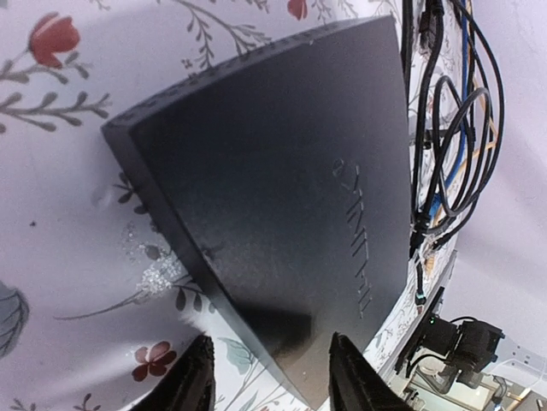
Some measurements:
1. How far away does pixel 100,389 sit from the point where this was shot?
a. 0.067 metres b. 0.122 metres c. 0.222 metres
a
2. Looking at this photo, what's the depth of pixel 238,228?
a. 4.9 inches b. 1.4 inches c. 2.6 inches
c
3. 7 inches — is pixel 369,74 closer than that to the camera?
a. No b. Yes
b
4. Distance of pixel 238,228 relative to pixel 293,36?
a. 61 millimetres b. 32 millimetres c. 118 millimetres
a
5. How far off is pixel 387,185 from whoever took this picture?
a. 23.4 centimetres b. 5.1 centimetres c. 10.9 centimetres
c
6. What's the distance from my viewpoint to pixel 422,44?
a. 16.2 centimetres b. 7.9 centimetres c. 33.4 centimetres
a
